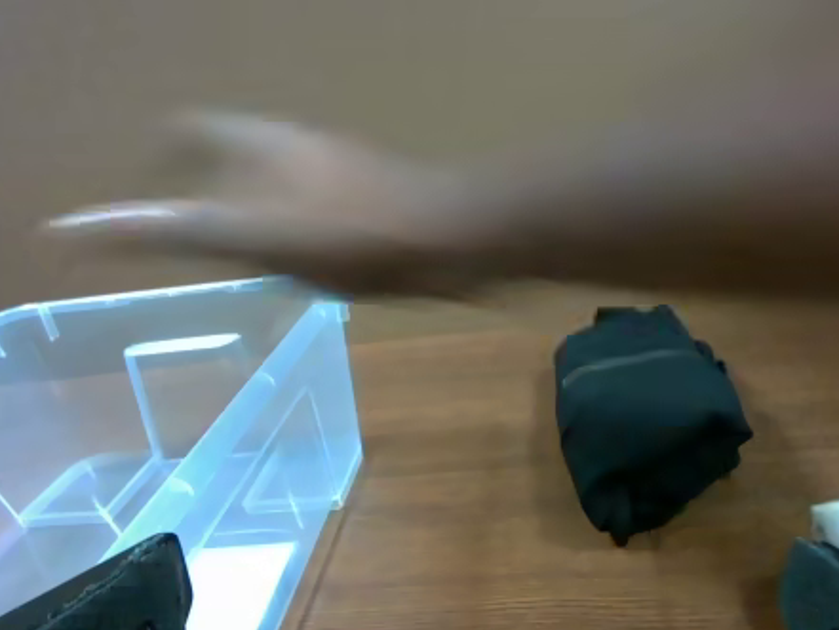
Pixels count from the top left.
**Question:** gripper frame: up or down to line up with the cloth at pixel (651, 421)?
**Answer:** Down

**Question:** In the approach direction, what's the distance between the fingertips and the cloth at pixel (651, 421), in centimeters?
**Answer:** 22.0cm

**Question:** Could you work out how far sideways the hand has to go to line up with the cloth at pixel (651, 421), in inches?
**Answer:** Right 3.2in

